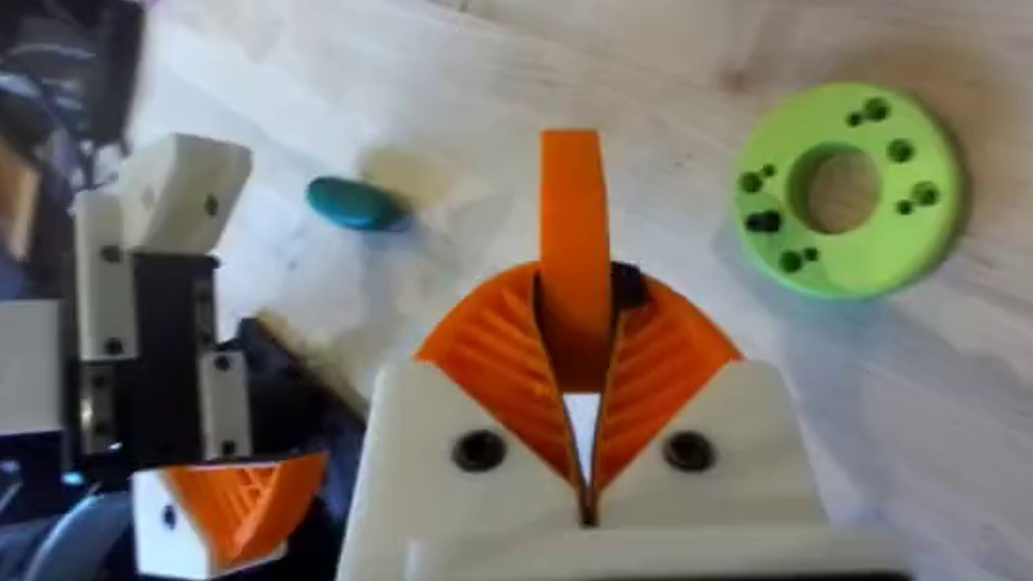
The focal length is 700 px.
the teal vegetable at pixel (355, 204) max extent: 72 mm
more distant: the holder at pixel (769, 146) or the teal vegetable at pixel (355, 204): the teal vegetable
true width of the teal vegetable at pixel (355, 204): 33 mm
